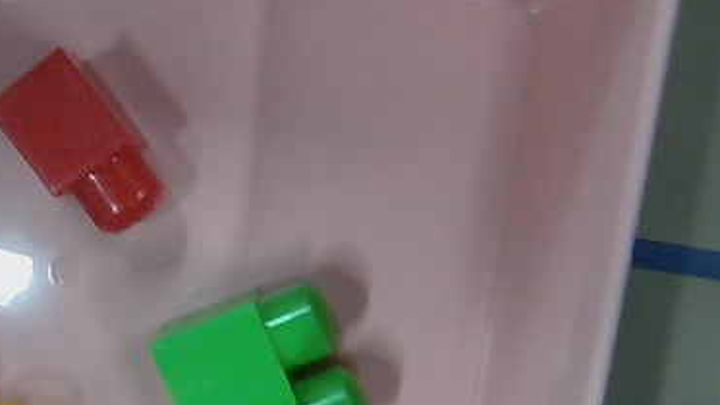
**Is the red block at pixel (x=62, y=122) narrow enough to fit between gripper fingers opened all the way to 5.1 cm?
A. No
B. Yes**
B. Yes

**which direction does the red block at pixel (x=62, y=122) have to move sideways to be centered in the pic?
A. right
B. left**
A. right

